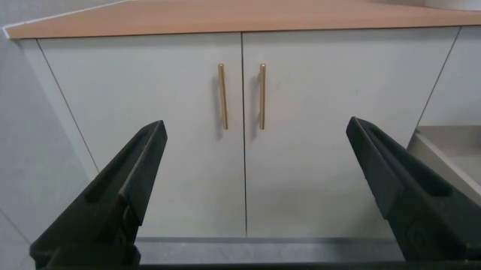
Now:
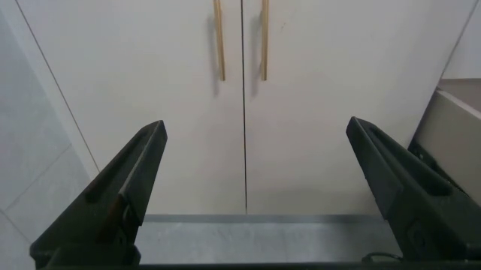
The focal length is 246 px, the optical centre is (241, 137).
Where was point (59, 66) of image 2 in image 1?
[80, 114]
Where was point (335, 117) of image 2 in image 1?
[326, 156]
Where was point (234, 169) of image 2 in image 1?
[235, 198]
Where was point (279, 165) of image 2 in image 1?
[276, 195]
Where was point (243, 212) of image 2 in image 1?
[243, 235]
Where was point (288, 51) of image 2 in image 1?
[283, 103]
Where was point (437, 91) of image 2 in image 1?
[415, 134]
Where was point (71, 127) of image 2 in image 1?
[88, 164]
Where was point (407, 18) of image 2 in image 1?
[386, 78]
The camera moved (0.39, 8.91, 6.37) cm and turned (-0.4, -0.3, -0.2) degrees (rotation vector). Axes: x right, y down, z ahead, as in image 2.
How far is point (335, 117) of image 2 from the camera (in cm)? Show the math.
Same point in image 1: (326, 156)
Lens distortion: small
Corrected for the turn = (326, 156) rotated by (0.4, 0.3, 0.2) degrees = (327, 155)
Parallax in y = 155 − 117 = 38 px
Pixels from centre = 155 − 137 = 18 px
Depth = (focal length × move down − pixels from centre × move ahead) ÷ parallax = (246 × 8.91 − 18 × 6.37) ÷ 38 = (2191.86 − 114.66) ÷ 38 = 2077.2 ÷ 38 = 54.7 cm
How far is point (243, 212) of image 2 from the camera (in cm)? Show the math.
Same point in image 1: (243, 235)
Lens distortion: small
Corrected for the turn = (243, 235) rotated by (0.4, 0.3, 0.2) degrees = (244, 233)
Parallax in y = 233 − 212 = 21 px
Pixels from centre = 233 − 137 = 96 px
Depth = (focal length × move down − pixels from centre × move ahead) ÷ parallax = (246 × 8.91 − 96 × 6.37) ÷ 21 = (2191.86 − 611.52) ÷ 21 = 1580.34 ÷ 21 = 75.3 cm
